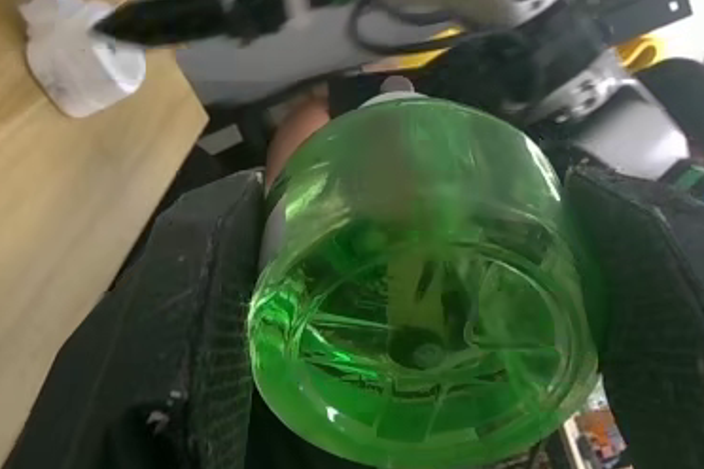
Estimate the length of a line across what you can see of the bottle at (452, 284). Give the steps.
Physical size ≈ 3.7 cm
Edge pixels: (260, 276), (598, 291)
Size in the image = √((598 - 260)² + (291 - 276)²) = 338 px
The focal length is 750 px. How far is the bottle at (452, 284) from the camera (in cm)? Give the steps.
Distance from the camera = focal length × physical size / size in the image = 750 × 3.7 / 338 = 8.2 cm
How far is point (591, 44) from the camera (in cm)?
38.1
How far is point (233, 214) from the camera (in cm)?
8.5
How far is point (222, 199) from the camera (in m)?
0.089
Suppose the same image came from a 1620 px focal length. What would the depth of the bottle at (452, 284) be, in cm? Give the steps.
Distance from the camera = focal length × physical size / size in the image = 1620 × 3.7 / 338 = 17.7 cm
